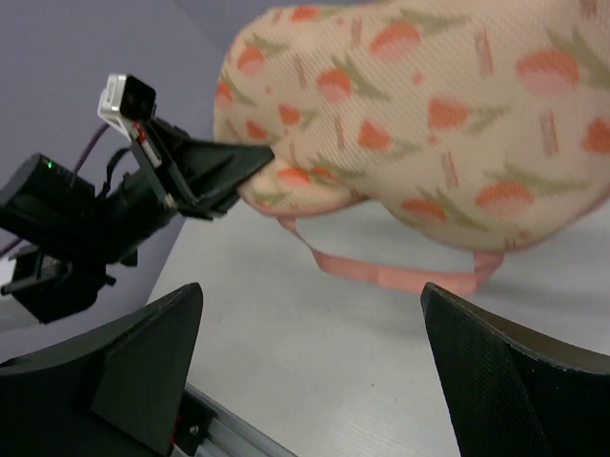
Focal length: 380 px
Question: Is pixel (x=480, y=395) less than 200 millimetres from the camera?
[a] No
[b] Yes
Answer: b

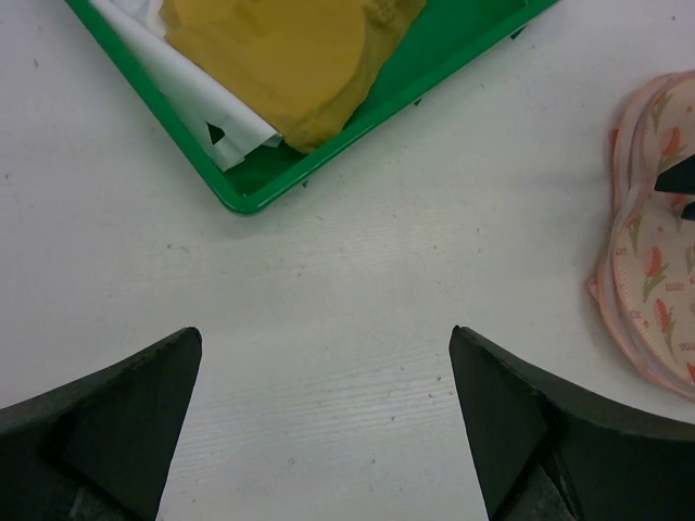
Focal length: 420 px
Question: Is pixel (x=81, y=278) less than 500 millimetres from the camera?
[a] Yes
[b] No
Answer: a

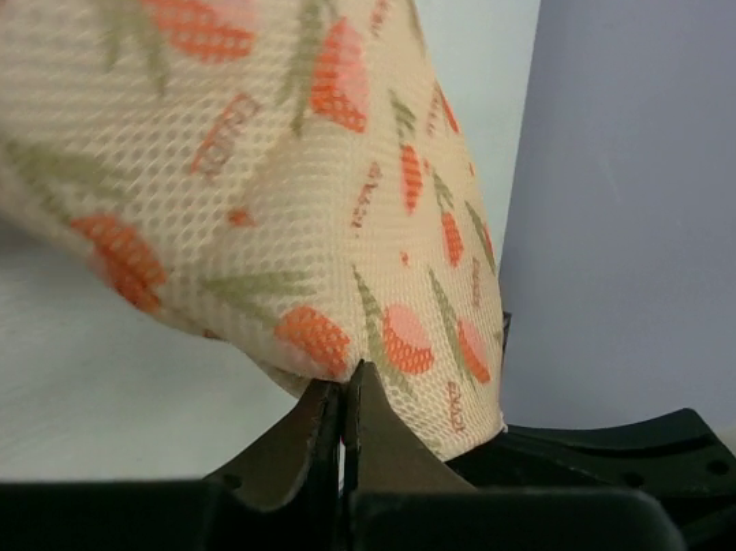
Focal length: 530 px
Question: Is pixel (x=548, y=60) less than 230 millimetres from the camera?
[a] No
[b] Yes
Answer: a

